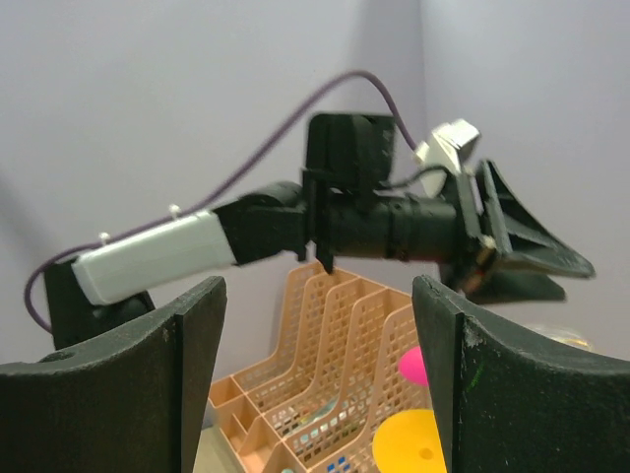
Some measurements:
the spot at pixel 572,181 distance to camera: 692 millimetres
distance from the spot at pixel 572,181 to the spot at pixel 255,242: 640 millimetres
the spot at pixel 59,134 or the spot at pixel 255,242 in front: the spot at pixel 255,242
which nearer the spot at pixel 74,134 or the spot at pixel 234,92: the spot at pixel 74,134
